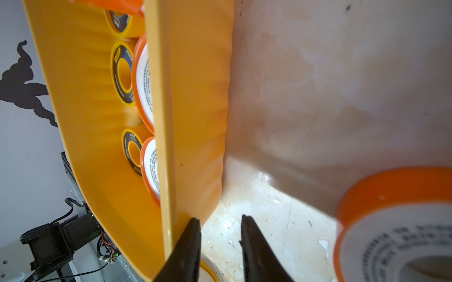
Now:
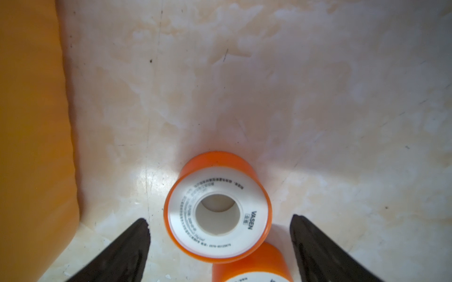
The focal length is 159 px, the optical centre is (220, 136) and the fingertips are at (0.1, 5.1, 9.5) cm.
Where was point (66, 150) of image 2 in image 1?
[220, 131]
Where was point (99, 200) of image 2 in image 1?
[237, 183]
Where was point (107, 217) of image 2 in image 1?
[242, 203]
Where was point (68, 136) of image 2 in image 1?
[225, 115]
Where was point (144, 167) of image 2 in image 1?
[296, 162]
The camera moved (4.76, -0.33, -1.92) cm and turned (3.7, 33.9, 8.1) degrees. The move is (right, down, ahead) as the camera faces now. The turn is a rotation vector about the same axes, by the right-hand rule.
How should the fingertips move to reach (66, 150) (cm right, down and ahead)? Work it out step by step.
Same point in image 1: (220, 131)
Lens distortion: small
Corrected for the turn = (220, 131) rotated by (-3.7, -33.9, -8.1) degrees = (113, 149)
Parallax in x = 113 − 66 = 47 px
Pixels from centre = 113 − 220 = -107 px
Depth = (focal length × move right − pixels from centre × move ahead) / parallax = (159 × 4.76 − (-107) × (-1.92)) / 47 = (756.84 − 205.44) / 47 = 551.4 / 47 = 11.7 cm
Right of the camera ≈ -11.5 cm
Down from the camera ≈ 1.0 cm
Offset = (right, down, depth) − fingertips = (-11.5, 1.0, 11.7) − (0.1, 5.1, 9.5) = (-11.6, -4.1, 2.2) cm
Would the fingertips close on that exact spot? no
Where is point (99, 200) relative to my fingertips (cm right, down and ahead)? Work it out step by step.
Same point in image 1: (237, 183)
Lens distortion: small
Corrected for the turn = (237, 183) rotated by (-3.7, -33.9, -8.1) degrees = (145, 205)
Parallax in x = 145 − 99 = 46 px
Pixels from centre = 145 − 220 = -75 px
Depth = (focal length × move right − pixels from centre × move ahead) / parallax = (159 × 4.76 − (-75) × (-1.92)) / 46 = (756.84 − 144) / 46 = 612.84 / 46 = 13.3 cm
Right of the camera ≈ -10.2 cm
Down from the camera ≈ 5.1 cm
Offset = (right, down, depth) − fingertips = (-10.2, 5.1, 13.3) − (0.1, 5.1, 9.5) = (-10.3, 0.0, 3.8) cm
Would the fingertips close on that exact spot? no
